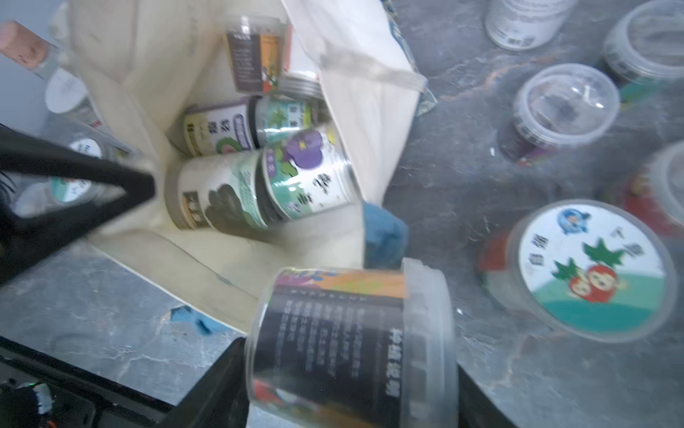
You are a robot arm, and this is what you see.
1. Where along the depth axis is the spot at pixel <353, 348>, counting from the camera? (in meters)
About 0.07 meters
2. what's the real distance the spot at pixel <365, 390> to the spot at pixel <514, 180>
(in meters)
About 0.27 meters
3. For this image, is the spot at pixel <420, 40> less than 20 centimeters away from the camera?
No
